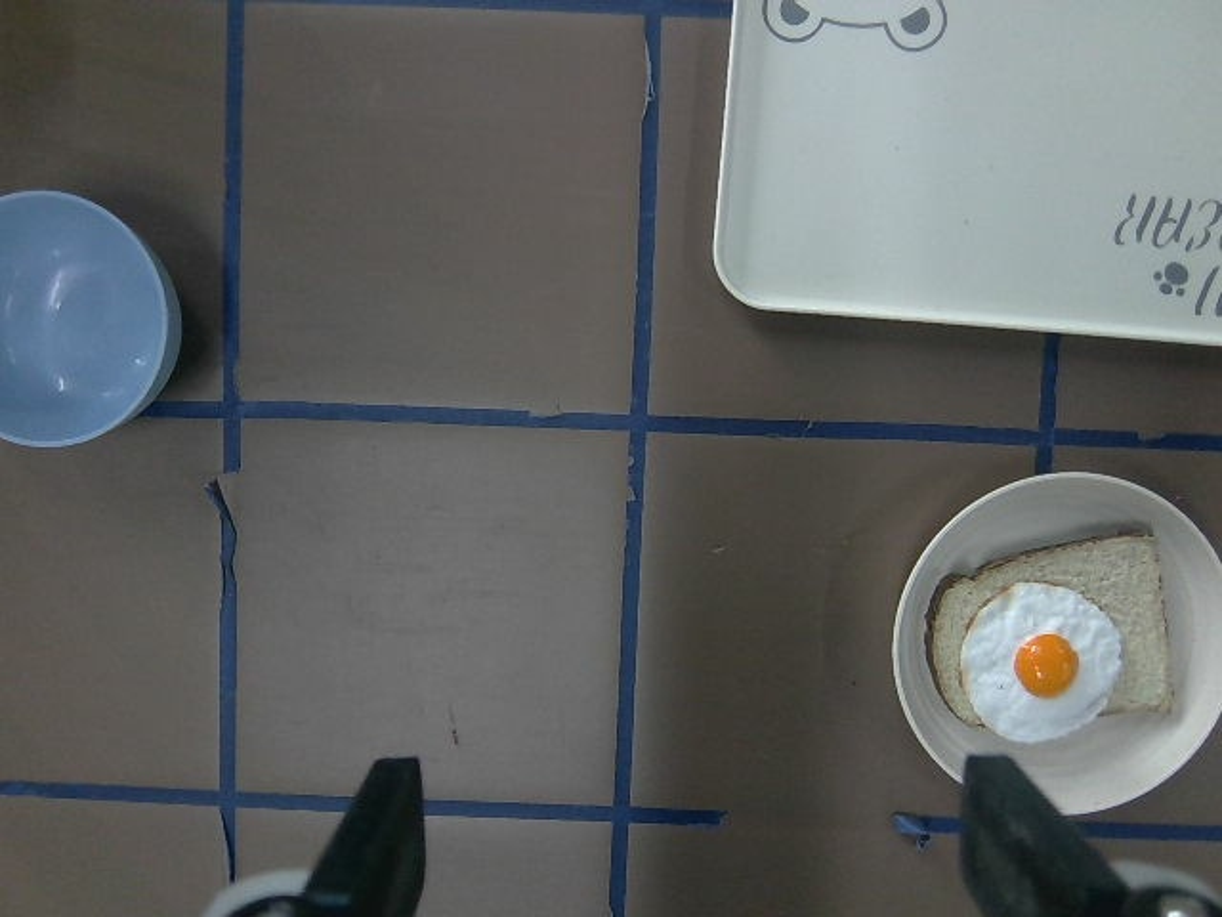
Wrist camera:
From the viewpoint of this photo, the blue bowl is 51.0 cm away.
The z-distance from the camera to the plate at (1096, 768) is 52.0 cm.
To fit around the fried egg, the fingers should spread 8.9 cm.
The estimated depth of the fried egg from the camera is 49.7 cm.
